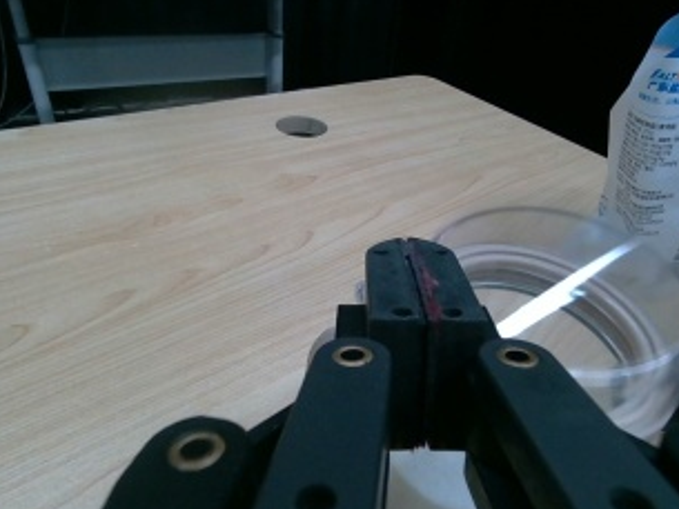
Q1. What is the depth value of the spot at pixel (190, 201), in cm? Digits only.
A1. 34.2

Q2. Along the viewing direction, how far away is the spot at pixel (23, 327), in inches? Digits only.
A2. 9.4

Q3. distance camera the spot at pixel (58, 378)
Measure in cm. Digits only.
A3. 21.9

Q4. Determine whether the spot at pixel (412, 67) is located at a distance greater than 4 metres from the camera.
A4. no

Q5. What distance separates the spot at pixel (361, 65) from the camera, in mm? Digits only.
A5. 1873

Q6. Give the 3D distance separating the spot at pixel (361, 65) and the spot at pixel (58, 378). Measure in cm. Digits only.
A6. 184.5

